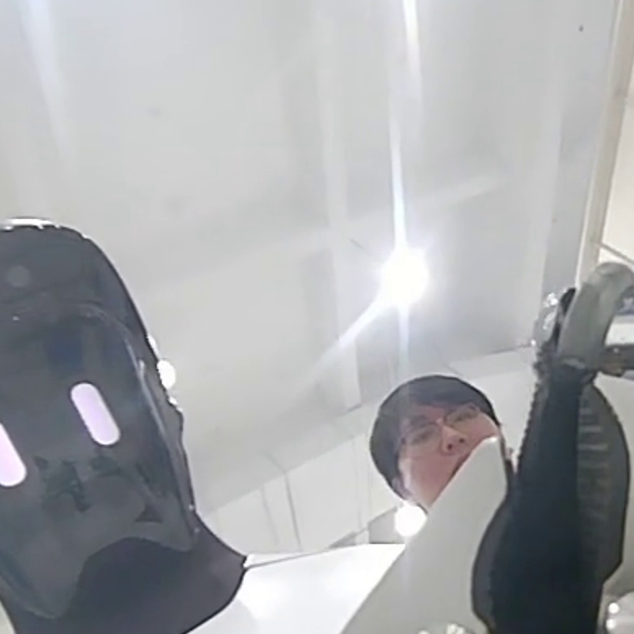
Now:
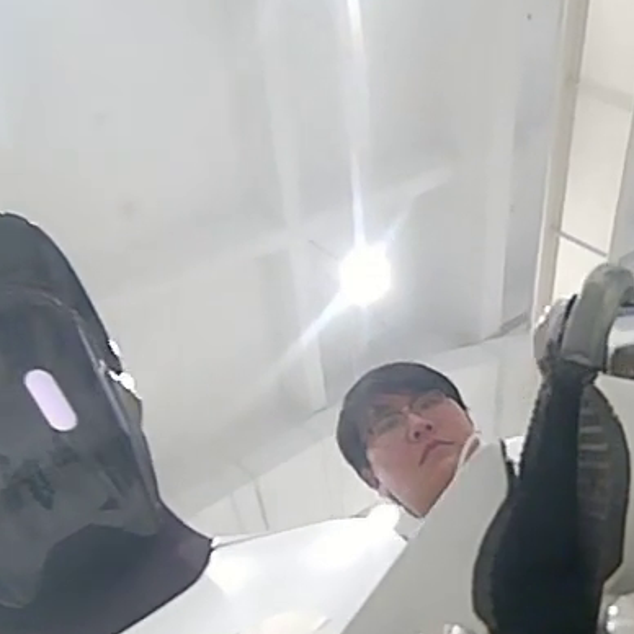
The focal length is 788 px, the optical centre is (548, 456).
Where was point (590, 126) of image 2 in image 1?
out of view
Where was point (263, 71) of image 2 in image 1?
[316, 73]
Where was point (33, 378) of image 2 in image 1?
[79, 392]
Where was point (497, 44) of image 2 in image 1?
[548, 56]
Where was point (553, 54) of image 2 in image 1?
[603, 67]
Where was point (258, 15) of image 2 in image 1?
[314, 18]
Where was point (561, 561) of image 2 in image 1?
moved
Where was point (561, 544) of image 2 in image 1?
moved
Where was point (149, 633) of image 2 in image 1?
out of view
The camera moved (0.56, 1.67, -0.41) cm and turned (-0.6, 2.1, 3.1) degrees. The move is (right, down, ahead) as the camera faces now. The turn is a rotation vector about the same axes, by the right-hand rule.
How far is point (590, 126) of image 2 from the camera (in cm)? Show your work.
Same point in image 1: out of view, so can't triangulate
Depth by eye ≈ 551.4 cm
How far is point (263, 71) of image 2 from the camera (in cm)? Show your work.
Same point in image 1: (316, 73)
Lens distortion: too large to triangulate
Depth by eye ≈ 396.3 cm
